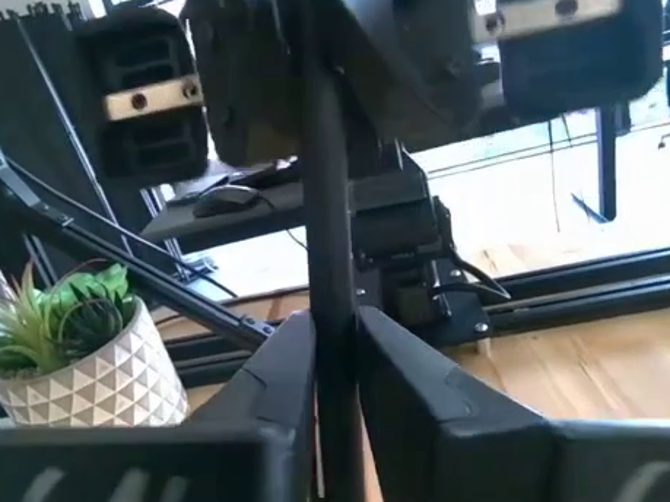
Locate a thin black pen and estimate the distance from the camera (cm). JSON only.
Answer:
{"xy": [326, 232], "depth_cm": 10.1}

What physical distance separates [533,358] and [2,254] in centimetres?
48.5

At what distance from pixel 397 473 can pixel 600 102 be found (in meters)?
0.133

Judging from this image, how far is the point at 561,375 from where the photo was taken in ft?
1.292

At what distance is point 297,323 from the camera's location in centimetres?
9.4

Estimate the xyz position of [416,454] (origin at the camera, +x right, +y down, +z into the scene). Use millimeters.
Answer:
(11, 28, 67)

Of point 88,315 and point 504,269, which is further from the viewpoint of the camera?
point 504,269

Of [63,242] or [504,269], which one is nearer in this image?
[63,242]

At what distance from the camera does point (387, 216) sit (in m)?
0.407

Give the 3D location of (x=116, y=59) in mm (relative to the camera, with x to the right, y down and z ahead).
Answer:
(-71, -62, 146)

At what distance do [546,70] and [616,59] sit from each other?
2.4 cm

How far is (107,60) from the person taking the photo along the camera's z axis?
0.478ft

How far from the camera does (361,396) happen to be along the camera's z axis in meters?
0.096

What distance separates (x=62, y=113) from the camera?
8.467 ft

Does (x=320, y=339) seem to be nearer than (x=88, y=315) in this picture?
Yes

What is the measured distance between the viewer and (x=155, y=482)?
1.37 inches

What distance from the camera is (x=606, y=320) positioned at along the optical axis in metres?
0.443

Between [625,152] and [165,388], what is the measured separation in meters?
3.289
